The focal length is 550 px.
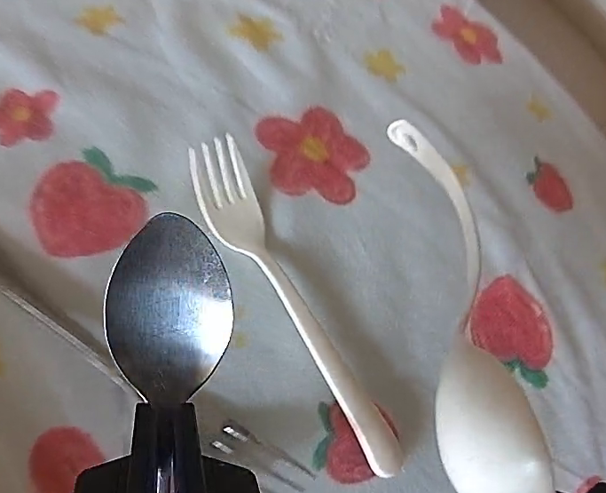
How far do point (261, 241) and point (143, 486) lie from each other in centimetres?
14.8

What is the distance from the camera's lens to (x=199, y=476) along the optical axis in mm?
90

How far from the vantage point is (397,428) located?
0.683ft

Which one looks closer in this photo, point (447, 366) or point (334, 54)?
point (447, 366)

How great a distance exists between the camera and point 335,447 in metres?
0.198

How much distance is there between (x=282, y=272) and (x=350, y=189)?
0.056m

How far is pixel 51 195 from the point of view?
210 millimetres

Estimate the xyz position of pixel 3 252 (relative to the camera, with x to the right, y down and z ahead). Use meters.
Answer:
(-0.118, 0.001, 0.193)

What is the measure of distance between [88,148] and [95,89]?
36mm

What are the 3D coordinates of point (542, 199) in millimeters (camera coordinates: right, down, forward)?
(138, -28, 290)

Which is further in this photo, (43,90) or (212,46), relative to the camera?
(212,46)

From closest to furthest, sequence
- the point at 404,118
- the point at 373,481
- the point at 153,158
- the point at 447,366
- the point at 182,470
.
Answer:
the point at 182,470, the point at 447,366, the point at 373,481, the point at 153,158, the point at 404,118

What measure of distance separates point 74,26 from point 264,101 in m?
0.110

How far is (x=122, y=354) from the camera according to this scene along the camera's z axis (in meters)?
0.117

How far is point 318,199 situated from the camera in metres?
0.245

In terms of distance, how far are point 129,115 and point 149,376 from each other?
0.519 ft

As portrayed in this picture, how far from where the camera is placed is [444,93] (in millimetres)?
305

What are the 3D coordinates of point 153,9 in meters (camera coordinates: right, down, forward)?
(-0.077, -0.134, 0.277)

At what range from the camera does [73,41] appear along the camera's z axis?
0.826 ft

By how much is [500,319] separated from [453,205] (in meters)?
0.059

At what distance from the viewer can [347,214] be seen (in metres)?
0.245

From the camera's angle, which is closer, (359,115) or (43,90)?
(43,90)

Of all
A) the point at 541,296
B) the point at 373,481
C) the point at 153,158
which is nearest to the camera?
the point at 373,481
